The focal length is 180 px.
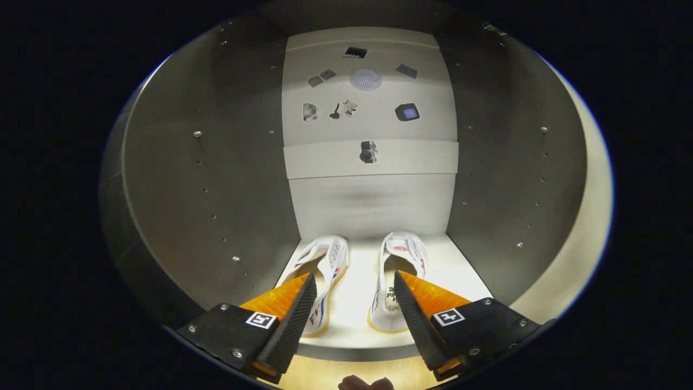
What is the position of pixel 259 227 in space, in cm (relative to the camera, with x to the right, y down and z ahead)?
(-13.5, 4.3, 23.1)

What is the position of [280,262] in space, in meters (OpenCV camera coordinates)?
(-0.127, 0.123, 0.282)

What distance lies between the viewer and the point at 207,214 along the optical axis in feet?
0.439

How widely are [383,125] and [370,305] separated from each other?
1.097 ft

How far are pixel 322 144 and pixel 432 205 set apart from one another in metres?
0.256

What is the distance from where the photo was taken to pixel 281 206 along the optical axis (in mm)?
307

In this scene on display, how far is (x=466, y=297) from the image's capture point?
0.180 meters

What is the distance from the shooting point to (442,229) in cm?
35.8

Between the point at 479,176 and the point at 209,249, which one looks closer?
the point at 209,249

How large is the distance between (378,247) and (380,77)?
38.3cm

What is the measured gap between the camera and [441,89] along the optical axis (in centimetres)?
24.9

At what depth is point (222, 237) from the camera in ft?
0.506

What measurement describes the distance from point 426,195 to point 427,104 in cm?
21.0

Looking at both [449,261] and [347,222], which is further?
[347,222]

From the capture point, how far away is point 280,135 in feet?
0.960

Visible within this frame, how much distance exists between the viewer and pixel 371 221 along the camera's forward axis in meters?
0.360

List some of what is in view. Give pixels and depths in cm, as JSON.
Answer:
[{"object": "shoe cabinet", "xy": [216, 179], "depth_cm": 14.9}, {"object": "lit cabinet floor", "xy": [354, 292], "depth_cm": 22.6}, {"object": "pale shelf strip", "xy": [408, 157], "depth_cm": 30.7}]

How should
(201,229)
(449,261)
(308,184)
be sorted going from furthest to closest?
(308,184), (449,261), (201,229)
